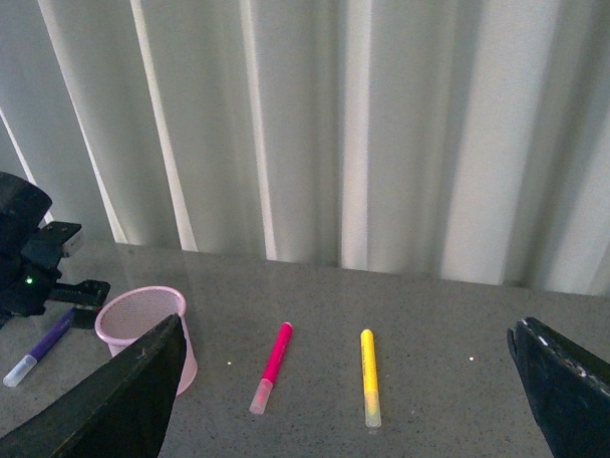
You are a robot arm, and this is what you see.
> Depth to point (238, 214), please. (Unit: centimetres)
Around 72.4 cm.
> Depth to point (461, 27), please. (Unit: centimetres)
Around 47.6 cm.
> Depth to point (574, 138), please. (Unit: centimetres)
Around 52.4 cm.
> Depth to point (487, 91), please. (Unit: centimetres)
Around 49.2 cm.
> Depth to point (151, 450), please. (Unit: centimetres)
Around 8.4 cm.
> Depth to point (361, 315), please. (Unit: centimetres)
Around 55.5 cm.
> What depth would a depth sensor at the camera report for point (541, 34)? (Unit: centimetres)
I'd say 44.5 cm.
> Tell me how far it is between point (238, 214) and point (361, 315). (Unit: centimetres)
Around 30.0 cm, point to point.
